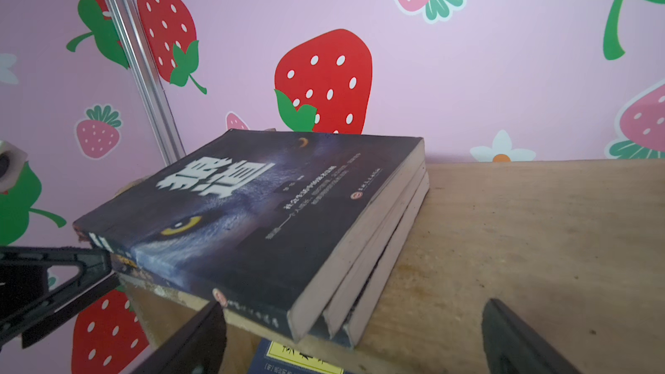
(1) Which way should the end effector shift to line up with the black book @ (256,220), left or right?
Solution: Hmm, left.
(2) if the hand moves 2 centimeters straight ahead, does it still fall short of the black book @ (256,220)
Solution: yes
